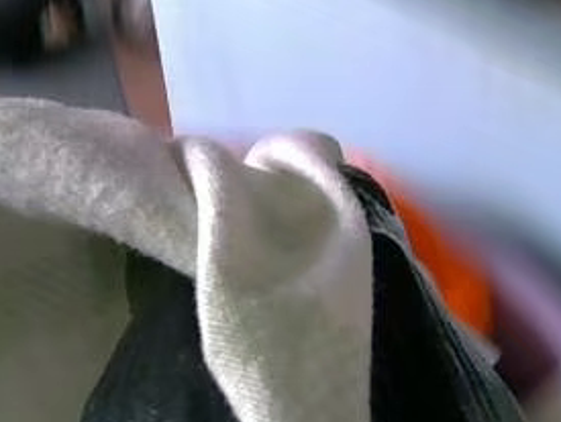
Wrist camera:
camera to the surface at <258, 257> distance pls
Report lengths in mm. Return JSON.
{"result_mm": 65}

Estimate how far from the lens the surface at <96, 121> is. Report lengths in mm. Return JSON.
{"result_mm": 71}

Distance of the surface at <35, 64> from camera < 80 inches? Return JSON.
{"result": true}

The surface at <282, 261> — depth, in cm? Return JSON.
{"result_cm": 6.7}

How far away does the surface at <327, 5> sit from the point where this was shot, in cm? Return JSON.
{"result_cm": 29.4}

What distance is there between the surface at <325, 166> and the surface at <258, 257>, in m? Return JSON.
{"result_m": 0.018}

